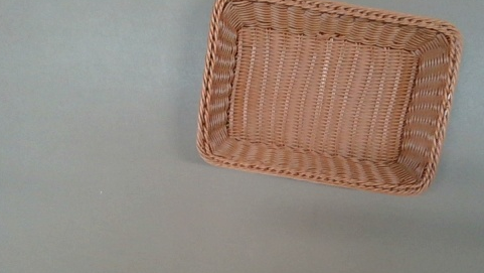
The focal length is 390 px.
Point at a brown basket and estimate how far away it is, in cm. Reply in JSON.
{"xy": [325, 92], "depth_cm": 59.6}
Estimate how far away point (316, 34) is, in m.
0.579
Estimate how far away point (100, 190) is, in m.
0.631
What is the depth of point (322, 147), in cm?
61.2
